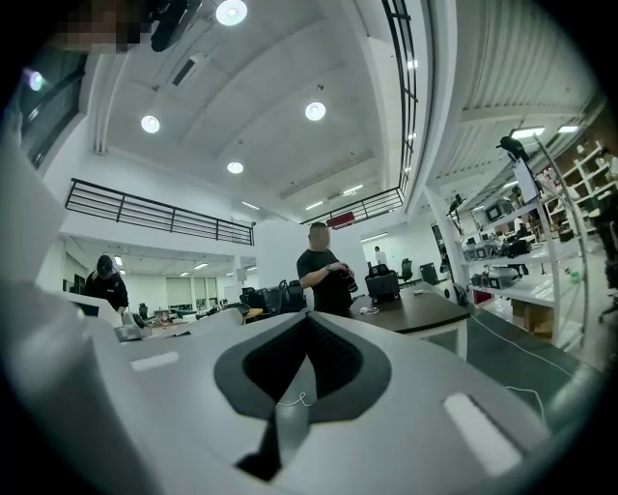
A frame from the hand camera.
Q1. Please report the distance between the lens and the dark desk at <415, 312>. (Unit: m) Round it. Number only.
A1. 0.74

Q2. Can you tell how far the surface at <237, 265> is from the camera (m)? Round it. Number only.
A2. 4.73

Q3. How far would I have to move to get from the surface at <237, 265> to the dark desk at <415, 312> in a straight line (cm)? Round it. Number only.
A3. 509

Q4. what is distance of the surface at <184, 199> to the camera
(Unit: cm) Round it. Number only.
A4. 406

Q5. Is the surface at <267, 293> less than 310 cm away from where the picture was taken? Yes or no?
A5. No.

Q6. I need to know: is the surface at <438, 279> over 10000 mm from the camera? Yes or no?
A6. No.

